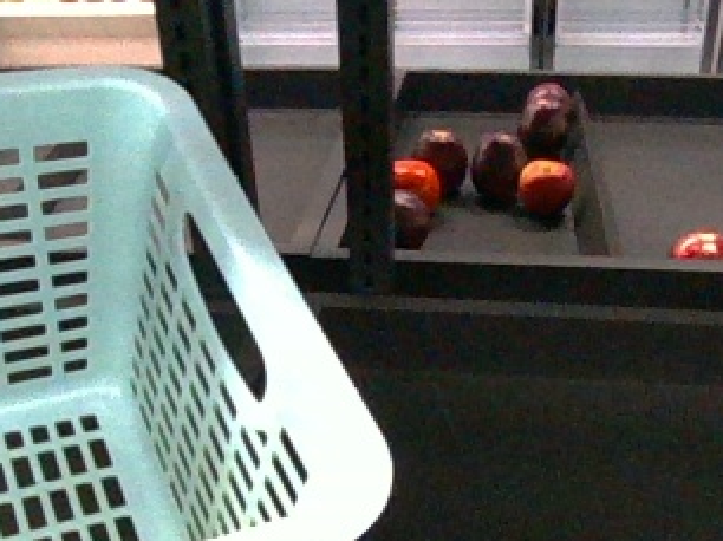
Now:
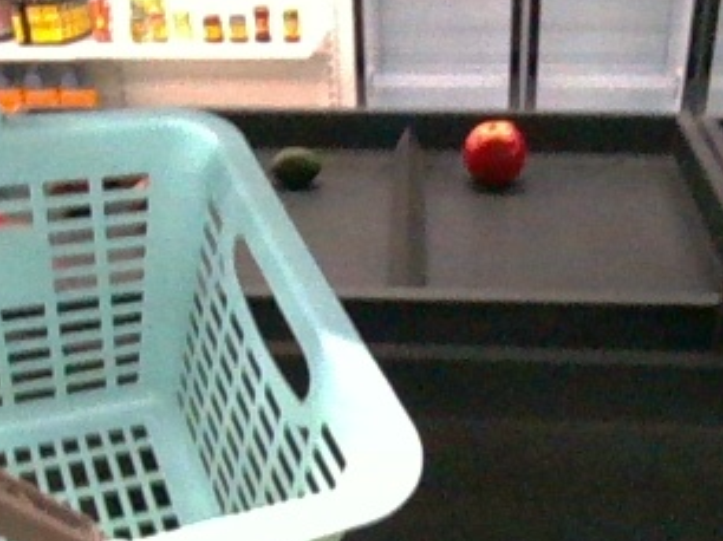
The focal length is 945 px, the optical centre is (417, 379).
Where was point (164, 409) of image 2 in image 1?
[116, 397]
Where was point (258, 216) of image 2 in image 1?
[208, 188]
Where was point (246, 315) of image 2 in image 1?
[198, 300]
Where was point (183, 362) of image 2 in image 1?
[135, 347]
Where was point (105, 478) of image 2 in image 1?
[52, 475]
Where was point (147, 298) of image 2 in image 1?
[92, 279]
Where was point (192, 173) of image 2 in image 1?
[137, 140]
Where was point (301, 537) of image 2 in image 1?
out of view
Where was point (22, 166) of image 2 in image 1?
out of view
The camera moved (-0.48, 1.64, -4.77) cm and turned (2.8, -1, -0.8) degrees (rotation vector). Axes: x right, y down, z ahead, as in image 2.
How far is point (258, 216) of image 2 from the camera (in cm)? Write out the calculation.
Match in image 1: (208, 188)
Lens distortion: small
With the camera's turn undone = (208, 188) rotated by (-2.8, 1, 0.8) degrees = (229, 234)
Disparity in x = 229 - 258 = -29 px
Pixels from centre = 229 - 417 = -188 px
Depth = (focal length × move right - pixels from centre × move ahead) / disparity = (945 × (-0.48) - (-188) × (-4.77)) / (-29) = (-453.6 - 896.76) / (-29) = -1350.36 / (-29) = 46.6 cm
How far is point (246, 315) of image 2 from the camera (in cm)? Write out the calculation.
Match in image 1: (198, 300)
Lens distortion: small
With the camera's turn undone = (198, 300) rotated by (-2.8, 1, 0.8) degrees = (217, 344)
Disparity in x = 217 - 246 = -29 px
Pixels from centre = 217 - 417 = -200 px
Depth = (focal length × move right - pixels from centre × move ahead) / disparity = (945 × (-0.48) - (-200) × (-4.77)) / (-29) = (-453.6 - 954) / (-29) = -1407.6 / (-29) = 48.5 cm
